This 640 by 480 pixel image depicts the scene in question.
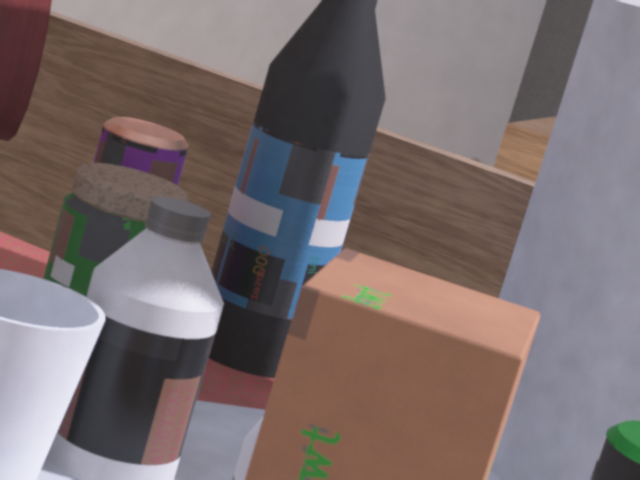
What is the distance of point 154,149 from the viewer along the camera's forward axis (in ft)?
3.595

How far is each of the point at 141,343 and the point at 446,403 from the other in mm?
328

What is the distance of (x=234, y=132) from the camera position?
139.7 cm

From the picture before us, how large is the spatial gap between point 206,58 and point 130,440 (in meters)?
3.430

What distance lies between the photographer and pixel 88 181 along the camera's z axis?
102.6 cm

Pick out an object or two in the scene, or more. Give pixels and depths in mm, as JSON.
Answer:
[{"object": "bottle", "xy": [144, 352], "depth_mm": 879}]

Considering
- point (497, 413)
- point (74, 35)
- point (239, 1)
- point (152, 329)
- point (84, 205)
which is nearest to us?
point (497, 413)

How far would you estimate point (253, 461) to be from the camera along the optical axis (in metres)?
0.590

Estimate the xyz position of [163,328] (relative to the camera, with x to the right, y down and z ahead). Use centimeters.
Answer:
(-7.4, 4.2, 87.7)

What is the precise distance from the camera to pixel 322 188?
113.4cm

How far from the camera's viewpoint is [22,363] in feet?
2.703

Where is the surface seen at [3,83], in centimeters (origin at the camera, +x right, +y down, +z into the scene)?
(-17.8, -8.8, 104.0)

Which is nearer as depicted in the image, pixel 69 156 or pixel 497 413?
pixel 497 413

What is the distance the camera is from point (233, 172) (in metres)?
1.400

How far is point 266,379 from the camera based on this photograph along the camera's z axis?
115.7 cm

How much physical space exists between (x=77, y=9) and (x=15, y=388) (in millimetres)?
3291

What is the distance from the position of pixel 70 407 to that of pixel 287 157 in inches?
11.20
